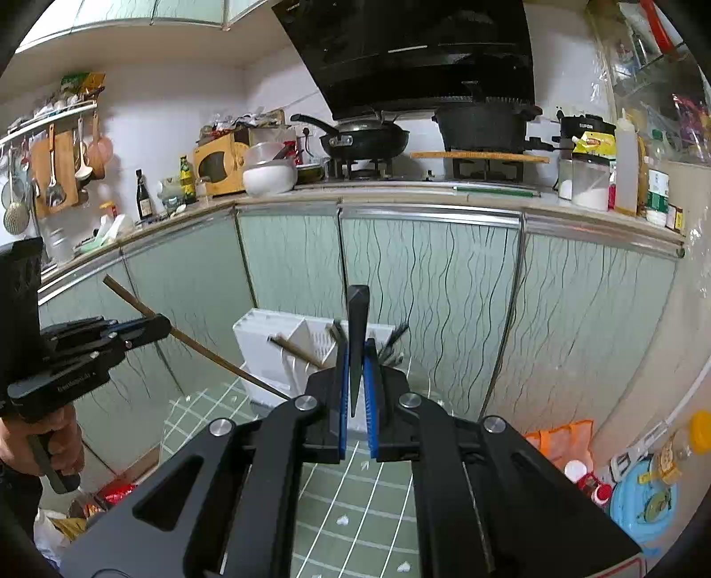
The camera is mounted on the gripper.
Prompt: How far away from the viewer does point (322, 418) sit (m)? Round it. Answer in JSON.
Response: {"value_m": 0.07}

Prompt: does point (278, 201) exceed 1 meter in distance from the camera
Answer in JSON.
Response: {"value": false}

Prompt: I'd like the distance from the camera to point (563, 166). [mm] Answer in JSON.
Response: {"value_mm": 473}

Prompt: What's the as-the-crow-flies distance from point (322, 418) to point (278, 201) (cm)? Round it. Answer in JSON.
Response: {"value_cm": 80}

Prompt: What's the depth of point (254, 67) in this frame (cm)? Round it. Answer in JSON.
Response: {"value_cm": 123}

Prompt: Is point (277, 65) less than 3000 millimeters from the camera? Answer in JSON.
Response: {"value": true}

